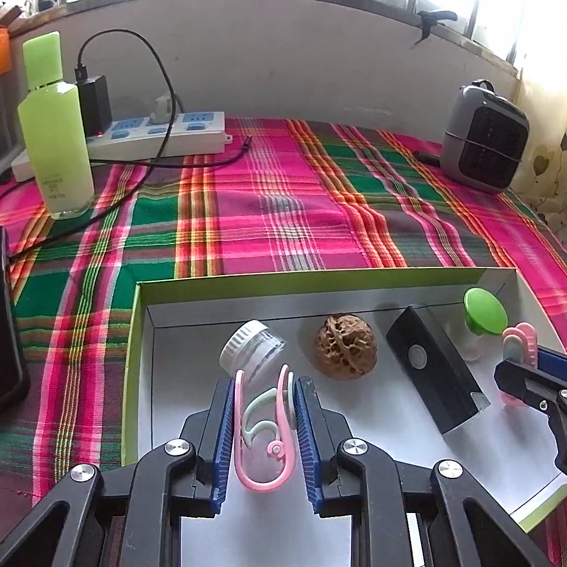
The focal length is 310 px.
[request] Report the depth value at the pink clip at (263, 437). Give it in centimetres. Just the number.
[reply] 10.7
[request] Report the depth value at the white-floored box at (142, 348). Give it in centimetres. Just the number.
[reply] 13.1
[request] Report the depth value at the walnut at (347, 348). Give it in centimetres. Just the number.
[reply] 13.4
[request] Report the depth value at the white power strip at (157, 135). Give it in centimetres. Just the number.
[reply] 26.8
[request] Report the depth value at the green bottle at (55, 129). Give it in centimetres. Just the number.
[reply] 16.2
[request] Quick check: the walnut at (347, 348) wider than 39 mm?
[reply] no
